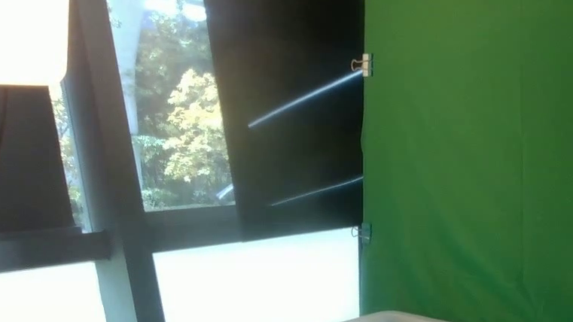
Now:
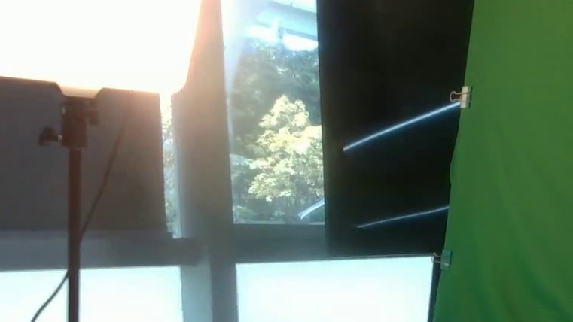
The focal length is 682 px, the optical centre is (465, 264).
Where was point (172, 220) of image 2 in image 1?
[80, 213]
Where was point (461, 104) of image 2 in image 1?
[364, 72]
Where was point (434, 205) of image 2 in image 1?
[348, 177]
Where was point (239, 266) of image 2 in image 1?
[156, 256]
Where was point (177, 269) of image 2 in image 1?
[91, 265]
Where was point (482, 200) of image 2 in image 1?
[397, 169]
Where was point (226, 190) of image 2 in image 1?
[133, 177]
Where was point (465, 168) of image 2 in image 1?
[377, 138]
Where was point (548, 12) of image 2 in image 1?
out of view
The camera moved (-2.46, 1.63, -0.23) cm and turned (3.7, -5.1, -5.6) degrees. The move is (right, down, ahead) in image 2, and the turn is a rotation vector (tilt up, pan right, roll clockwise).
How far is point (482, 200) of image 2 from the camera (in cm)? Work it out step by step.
In image 1: (397, 169)
Lens distortion: small
Without the rotation = (397, 169) rotated by (-3.7, 5.1, 5.6) degrees = (465, 211)
Shift in x = 465 - 482 = -17 px
Pixels from centre = 465 - 465 = 0 px
Depth = (focal length * move right - pixels from centre * move ahead) / shift = (682 * (-2.46) - 0 * (-0.23)) / (-17) = (-1677.72 - 0) / (-17) = -1677.72 / (-17) = 98.7 cm
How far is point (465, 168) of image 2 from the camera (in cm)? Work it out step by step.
In image 1: (377, 138)
Lens distortion: small
Without the rotation = (377, 138) rotated by (-3.7, 5.1, 5.6) degrees = (449, 179)
Shift in x = 449 - 465 = -16 px
Pixels from centre = 449 - 465 = -16 px
Depth = (focal length * move right - pixels from centre * move ahead) / shift = (682 * (-2.46) - (-16) * (-0.23)) / (-16) = (-1677.72 - 3.68) / (-16) = -1681.4 / (-16) = 105.1 cm
